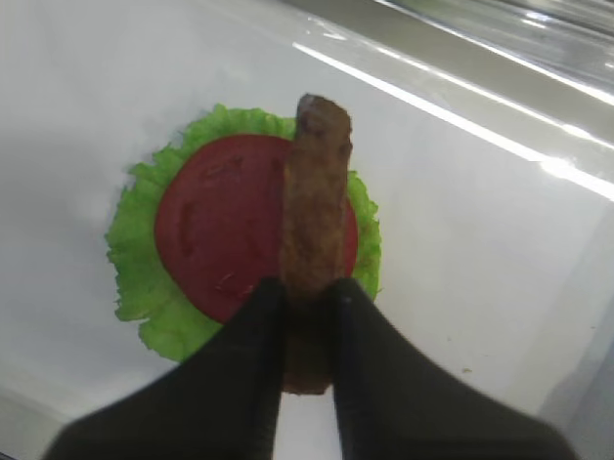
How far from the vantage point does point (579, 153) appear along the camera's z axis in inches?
8.66

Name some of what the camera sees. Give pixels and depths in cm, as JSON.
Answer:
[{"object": "patty", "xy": [314, 198], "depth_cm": 11.0}]

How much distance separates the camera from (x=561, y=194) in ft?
0.730

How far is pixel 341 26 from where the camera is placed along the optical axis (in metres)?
0.218

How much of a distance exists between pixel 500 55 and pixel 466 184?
0.059 meters

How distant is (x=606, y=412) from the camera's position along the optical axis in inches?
8.90

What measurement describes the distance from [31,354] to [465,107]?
9.54 inches

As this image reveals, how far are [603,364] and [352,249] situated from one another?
0.450 feet

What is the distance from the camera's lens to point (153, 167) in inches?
8.22

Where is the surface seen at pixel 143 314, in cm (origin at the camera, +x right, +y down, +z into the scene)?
(-7.4, 3.8, 21.9)

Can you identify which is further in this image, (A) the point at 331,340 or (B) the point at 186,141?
(B) the point at 186,141

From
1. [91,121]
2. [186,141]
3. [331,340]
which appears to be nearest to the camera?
[331,340]

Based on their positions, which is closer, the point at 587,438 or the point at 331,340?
the point at 331,340

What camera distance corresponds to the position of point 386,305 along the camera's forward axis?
232 mm

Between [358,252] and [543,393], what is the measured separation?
0.117 m

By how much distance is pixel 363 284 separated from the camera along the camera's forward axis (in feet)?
0.690

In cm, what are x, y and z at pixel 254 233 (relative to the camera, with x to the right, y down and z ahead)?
(-2.2, 0.2, 20.4)

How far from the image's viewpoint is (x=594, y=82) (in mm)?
215
